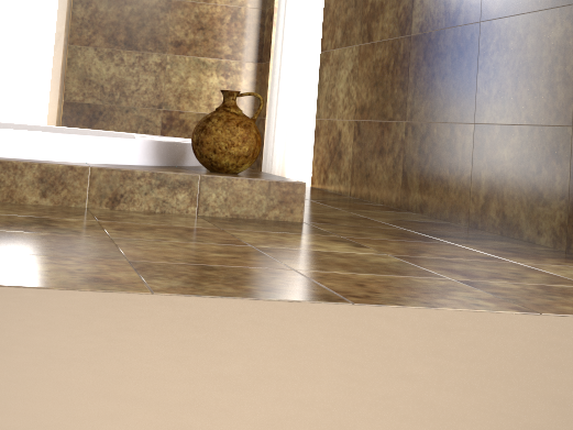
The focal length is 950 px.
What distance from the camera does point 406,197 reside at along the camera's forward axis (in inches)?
154

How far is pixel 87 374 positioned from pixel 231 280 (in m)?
0.71

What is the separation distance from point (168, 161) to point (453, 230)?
966mm

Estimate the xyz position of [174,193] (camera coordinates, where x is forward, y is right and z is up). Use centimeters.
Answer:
(288, -34, 7)

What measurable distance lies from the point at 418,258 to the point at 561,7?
1.04 metres

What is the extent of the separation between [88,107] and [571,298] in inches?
174

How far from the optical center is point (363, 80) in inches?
174

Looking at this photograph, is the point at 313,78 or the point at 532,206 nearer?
the point at 532,206

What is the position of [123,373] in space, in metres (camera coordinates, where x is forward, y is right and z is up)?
(1.05, -0.18, -0.17)

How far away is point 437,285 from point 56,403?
1132mm

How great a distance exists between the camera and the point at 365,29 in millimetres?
4417

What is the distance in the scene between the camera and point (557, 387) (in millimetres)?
1206

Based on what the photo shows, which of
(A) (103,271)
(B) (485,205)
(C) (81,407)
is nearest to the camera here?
(C) (81,407)

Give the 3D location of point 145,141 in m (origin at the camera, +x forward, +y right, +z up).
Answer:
(3.14, -0.47, 0.24)

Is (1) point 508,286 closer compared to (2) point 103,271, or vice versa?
(2) point 103,271

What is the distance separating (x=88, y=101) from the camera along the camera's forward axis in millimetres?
5895

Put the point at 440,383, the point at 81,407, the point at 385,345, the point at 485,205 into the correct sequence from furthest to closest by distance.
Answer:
the point at 485,205 → the point at 385,345 → the point at 440,383 → the point at 81,407

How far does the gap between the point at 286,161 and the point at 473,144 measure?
2088mm

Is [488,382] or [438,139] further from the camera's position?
[438,139]

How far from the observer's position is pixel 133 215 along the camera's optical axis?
273 centimetres

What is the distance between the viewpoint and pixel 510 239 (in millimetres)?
3096

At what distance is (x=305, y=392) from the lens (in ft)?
3.47

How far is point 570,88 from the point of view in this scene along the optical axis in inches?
112
